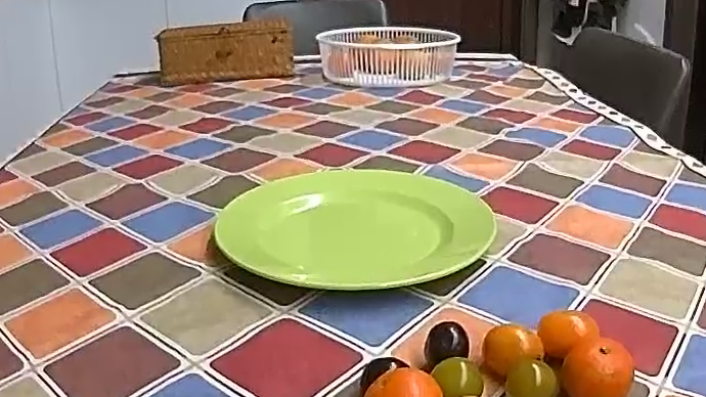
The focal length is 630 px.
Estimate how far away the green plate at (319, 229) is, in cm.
49.5
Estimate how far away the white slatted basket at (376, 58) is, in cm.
111.5
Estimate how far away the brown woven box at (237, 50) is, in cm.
119.3
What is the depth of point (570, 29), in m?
2.212
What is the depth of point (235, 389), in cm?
34.5
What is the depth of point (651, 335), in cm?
37.5
